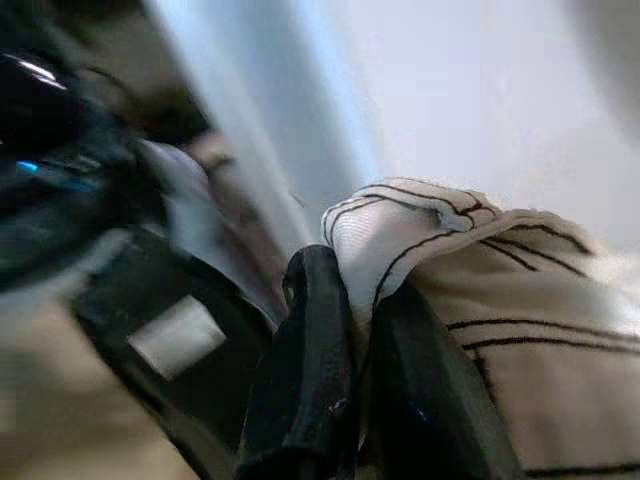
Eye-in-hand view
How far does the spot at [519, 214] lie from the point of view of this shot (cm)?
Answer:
9.1 cm
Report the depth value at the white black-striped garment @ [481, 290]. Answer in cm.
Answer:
8.7 cm
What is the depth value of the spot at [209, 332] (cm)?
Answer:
36.2 cm
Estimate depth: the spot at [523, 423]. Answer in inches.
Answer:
3.0 in
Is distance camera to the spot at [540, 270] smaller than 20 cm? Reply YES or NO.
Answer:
YES
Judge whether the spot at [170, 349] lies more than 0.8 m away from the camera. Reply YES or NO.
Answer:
NO
